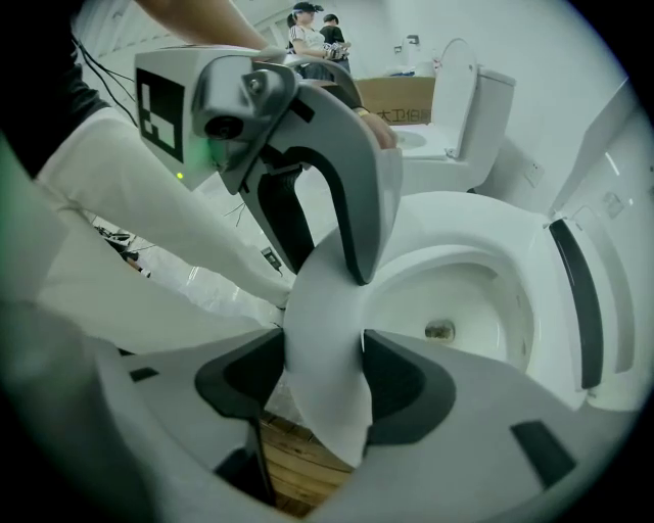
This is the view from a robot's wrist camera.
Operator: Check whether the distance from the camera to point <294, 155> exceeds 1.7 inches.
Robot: Yes.
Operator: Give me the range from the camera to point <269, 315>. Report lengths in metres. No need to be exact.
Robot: 0.75 metres.
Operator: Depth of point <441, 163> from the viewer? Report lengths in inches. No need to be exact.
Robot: 17 inches.
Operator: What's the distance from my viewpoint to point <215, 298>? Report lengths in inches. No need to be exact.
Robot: 35 inches.
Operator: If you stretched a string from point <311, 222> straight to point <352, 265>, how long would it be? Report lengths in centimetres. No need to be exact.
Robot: 90 centimetres.
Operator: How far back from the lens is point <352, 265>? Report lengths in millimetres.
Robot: 89 millimetres.
